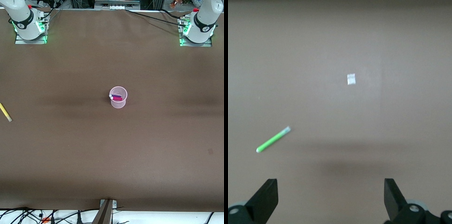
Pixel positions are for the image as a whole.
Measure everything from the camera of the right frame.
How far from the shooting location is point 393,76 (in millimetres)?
545

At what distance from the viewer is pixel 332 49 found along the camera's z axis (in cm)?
55.9

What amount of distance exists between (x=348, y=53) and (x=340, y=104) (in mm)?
159

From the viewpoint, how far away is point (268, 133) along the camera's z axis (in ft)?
1.938

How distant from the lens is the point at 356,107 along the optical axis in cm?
55.9

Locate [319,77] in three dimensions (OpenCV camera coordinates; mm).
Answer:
(-65, -107, 567)

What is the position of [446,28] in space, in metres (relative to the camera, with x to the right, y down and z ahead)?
(0.312, -0.246, 0.524)

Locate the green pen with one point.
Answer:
(273, 139)

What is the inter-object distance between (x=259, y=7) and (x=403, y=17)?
0.446 m

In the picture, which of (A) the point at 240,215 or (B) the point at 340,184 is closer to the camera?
(A) the point at 240,215

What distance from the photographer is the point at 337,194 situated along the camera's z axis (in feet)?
1.895

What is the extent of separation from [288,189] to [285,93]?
31.2cm

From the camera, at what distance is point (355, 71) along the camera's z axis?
55.5 cm

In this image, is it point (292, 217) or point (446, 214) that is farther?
point (292, 217)

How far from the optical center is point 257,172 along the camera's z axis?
1.971ft

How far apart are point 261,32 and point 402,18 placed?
0.440m

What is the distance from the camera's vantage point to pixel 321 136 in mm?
574
